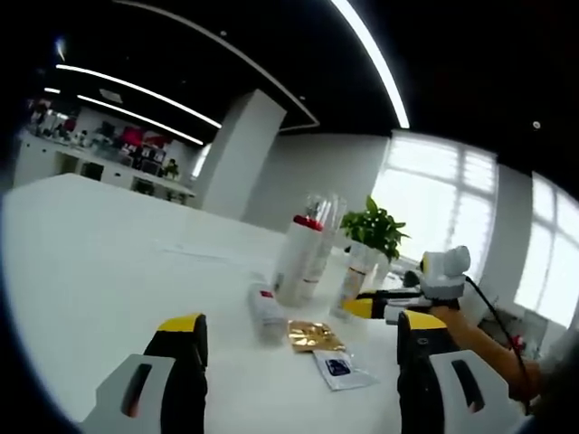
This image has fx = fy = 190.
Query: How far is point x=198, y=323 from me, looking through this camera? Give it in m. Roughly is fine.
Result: 0.08 m.
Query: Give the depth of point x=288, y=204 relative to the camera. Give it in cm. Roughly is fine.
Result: 331 cm.
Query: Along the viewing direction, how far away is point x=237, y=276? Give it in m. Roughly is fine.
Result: 0.31 m.
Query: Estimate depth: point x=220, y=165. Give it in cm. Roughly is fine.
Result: 247 cm.
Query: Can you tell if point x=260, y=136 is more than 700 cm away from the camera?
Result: No.
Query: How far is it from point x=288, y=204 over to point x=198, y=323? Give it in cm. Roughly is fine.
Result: 326 cm.
